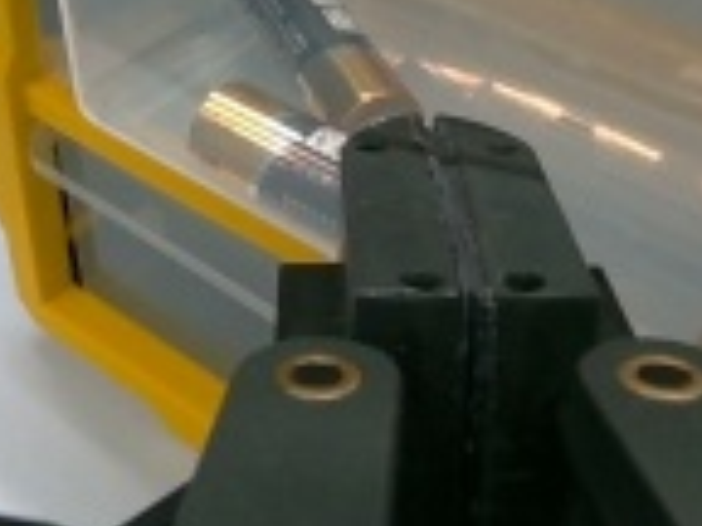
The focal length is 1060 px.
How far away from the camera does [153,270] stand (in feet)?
1.159

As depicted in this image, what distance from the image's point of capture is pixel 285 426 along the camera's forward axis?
70 millimetres

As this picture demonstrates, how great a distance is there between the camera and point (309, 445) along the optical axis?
6.8 centimetres

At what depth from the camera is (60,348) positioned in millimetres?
405

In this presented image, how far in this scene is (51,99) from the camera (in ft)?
1.052

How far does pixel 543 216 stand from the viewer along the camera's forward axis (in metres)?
0.094

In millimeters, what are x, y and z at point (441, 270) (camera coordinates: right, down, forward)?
(7, 0, 86)

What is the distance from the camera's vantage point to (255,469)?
6.6cm

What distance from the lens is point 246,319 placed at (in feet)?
1.098

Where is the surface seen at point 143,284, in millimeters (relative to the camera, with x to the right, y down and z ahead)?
(-70, 7, 363)

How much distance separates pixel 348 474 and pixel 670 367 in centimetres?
2.7

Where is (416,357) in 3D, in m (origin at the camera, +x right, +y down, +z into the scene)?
(0.005, 0.007, 0.085)

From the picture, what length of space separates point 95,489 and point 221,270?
0.344ft

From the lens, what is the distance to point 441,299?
0.273 ft
